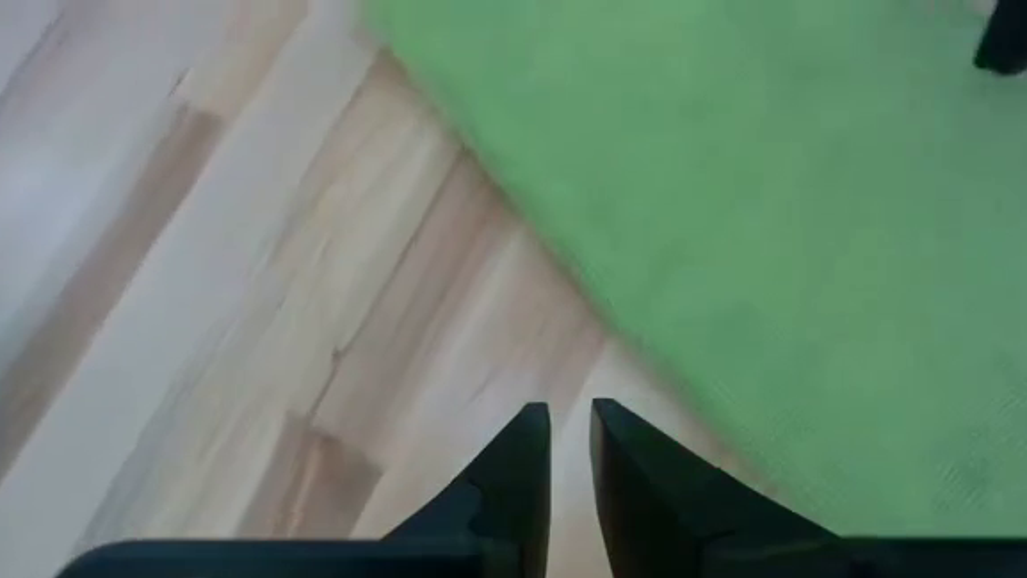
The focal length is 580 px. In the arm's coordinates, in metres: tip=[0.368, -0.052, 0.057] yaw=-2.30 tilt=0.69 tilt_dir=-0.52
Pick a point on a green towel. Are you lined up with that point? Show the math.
Green towel: pixel (792, 232)
Where the gripper would land if lowered vertically: (587, 463)
Gap right in the picture ~ 0.069 m
Gap up in the picture ~ 0.071 m
Picture right, in the arm's axes = (cos(yaw), sin(yaw)) = (cos(-2.30), sin(-2.30)) = (-0.666, -0.746)
Picture up, in the arm's axes = (-sin(yaw), cos(yaw)) = (0.746, -0.666)
Move = gap right * picture right + gap up * picture up = 0.069 * (-0.666, -0.746) + 0.071 * (0.746, -0.666) = (0.007, -0.099) m
Target = tip + move = (0.368, -0.052) + (0.007, -0.099) = (0.375, -0.151) m
Distance to move = sqrt(0.007**2 + (-0.099)**2) = 0.099 m
Lined up (within 0.02 m)? 0.099 >= 0.02, so no
